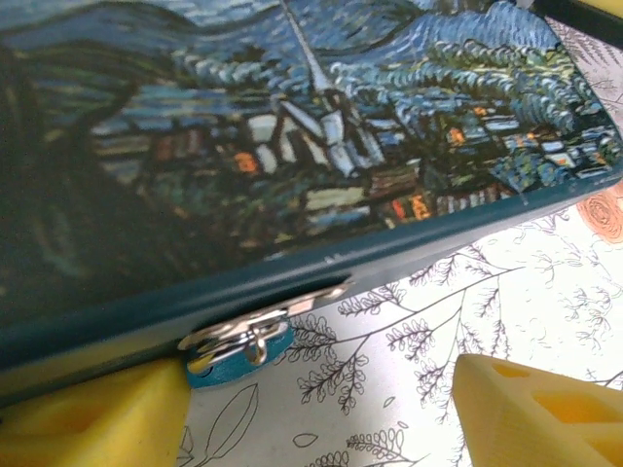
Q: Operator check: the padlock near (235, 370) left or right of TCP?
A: Left, no doubt.
